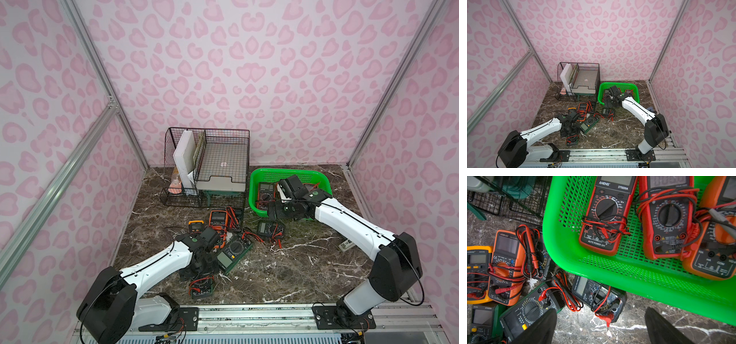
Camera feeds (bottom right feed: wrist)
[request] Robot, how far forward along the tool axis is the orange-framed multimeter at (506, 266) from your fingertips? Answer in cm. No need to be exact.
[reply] 13 centimetres
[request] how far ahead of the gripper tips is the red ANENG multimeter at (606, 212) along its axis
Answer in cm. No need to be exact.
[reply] 15 centimetres
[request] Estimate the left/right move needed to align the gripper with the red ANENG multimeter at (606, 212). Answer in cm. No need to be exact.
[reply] 1 centimetre right
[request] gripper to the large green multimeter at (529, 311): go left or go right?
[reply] left
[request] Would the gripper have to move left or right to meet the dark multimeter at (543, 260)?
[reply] left
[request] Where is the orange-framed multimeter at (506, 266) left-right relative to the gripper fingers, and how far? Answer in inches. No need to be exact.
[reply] 9 inches left
